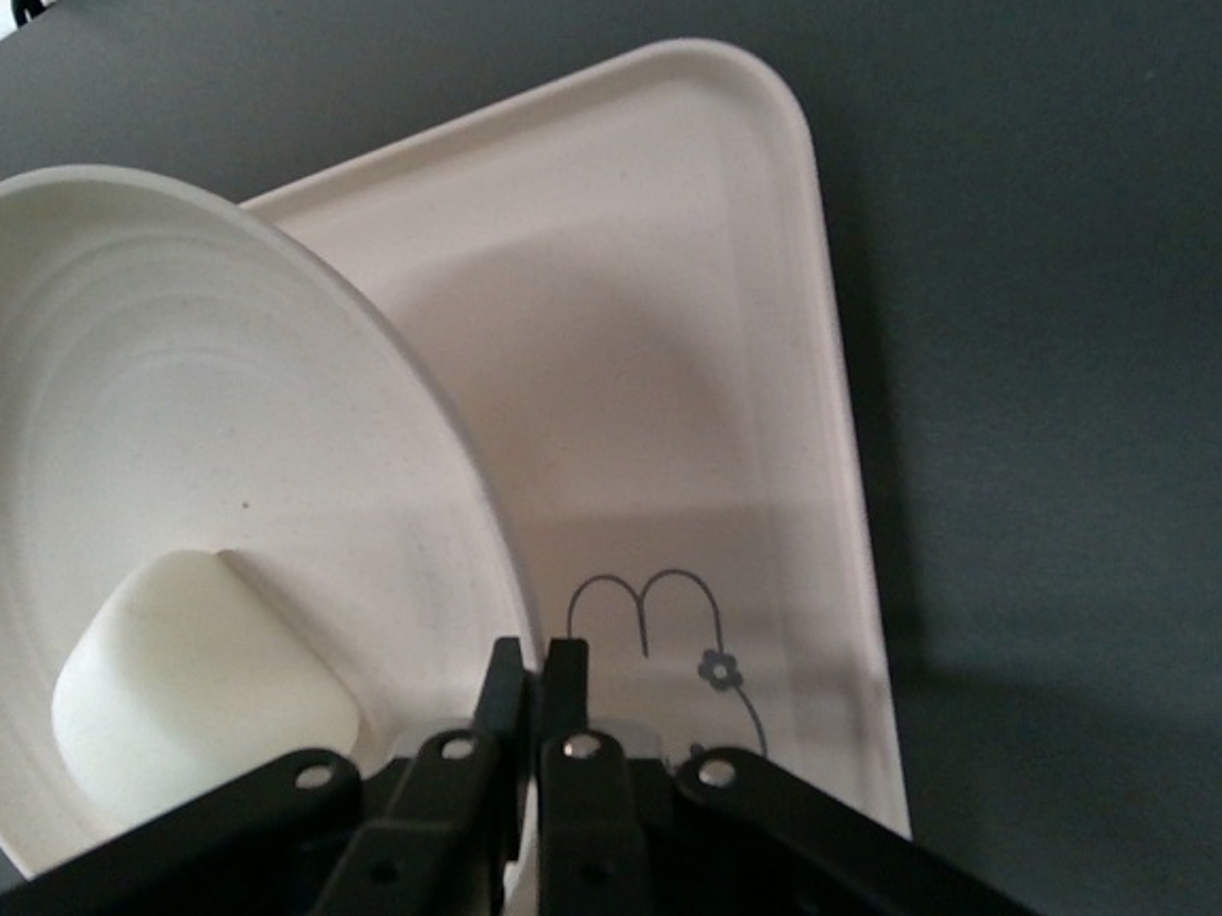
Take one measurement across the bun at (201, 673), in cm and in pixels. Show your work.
Actual span: about 6.4 cm
Opposite edges: (51, 724), (301, 640)
Span in pixels = sqrt((301 - 51)^2 + (724 - 640)^2) = 264 px
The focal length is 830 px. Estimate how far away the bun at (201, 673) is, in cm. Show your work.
Distance from the camera = focal length * actual span / span in pixels = 830 * 6.4 / 264 = 20.1 cm
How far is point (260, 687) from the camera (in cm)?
19.4
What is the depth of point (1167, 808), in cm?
15.4
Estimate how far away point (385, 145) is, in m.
0.248
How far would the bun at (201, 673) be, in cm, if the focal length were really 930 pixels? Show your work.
Distance from the camera = focal length * actual span / span in pixels = 930 * 6.4 / 264 = 22.5 cm
